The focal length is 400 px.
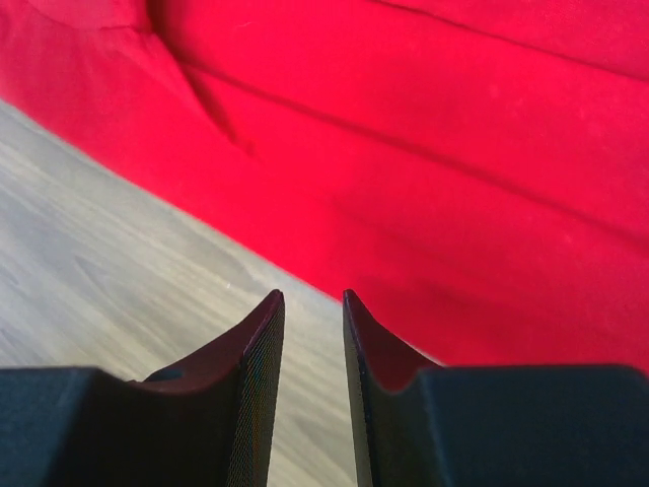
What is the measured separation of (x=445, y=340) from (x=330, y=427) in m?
0.09

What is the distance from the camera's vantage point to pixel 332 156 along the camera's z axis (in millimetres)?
187

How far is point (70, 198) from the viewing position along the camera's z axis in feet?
0.99

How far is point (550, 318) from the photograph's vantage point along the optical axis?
157 mm

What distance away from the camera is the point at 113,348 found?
1.020 feet

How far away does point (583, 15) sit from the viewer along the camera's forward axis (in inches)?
5.32

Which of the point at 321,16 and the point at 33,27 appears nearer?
the point at 321,16

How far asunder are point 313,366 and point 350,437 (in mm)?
43

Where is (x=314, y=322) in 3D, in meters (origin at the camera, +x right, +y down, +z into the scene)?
(-0.007, 0.041, 0.214)

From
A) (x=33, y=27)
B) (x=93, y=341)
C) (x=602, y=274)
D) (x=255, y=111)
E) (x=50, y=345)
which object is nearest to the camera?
(x=602, y=274)

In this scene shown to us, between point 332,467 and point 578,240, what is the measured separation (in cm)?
17.6

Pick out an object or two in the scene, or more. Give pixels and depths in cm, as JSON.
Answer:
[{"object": "red t-shirt", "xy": [456, 203], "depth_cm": 16.4}]

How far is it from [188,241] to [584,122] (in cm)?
21.4

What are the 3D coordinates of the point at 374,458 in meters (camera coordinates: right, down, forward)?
(0.008, 0.034, 0.063)

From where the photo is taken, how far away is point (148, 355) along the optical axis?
29.1 centimetres

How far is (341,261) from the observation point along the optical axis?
0.645ft

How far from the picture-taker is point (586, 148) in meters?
0.14

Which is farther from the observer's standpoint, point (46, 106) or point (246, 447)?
point (46, 106)
